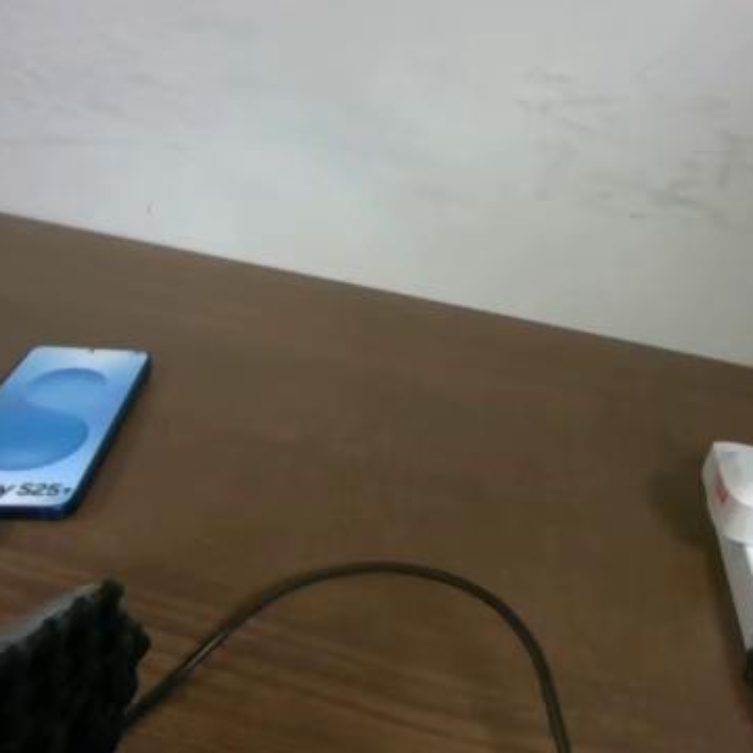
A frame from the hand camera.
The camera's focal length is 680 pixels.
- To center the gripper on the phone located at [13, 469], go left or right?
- Left, no doubt.
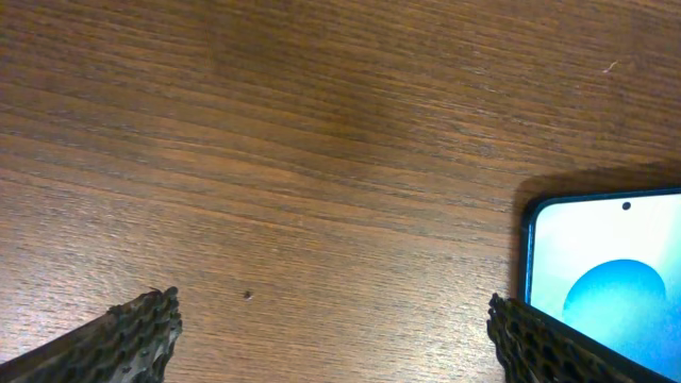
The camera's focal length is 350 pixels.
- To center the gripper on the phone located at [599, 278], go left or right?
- Right, no doubt.
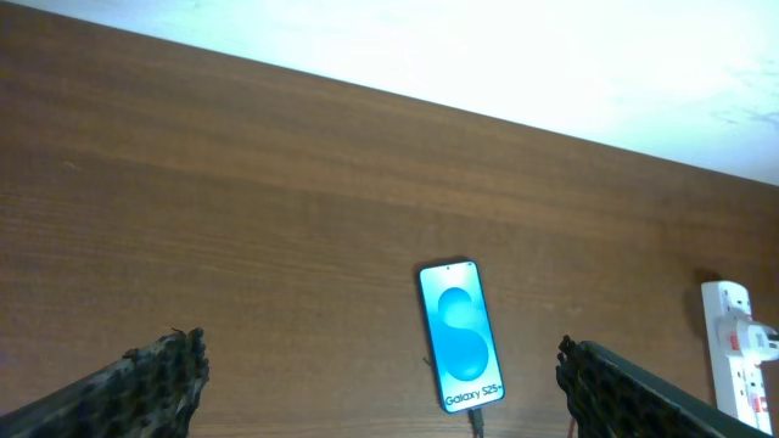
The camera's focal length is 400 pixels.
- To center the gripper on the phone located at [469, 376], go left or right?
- Right, no doubt.
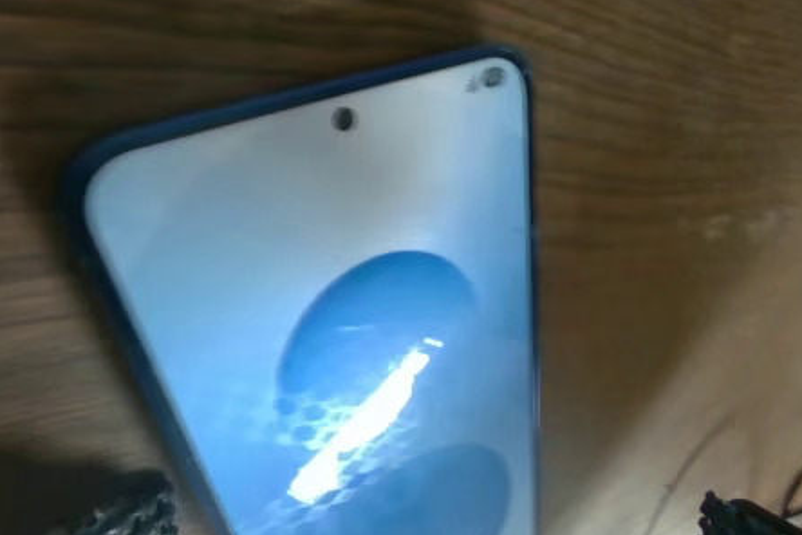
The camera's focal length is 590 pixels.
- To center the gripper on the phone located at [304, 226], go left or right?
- Left, no doubt.
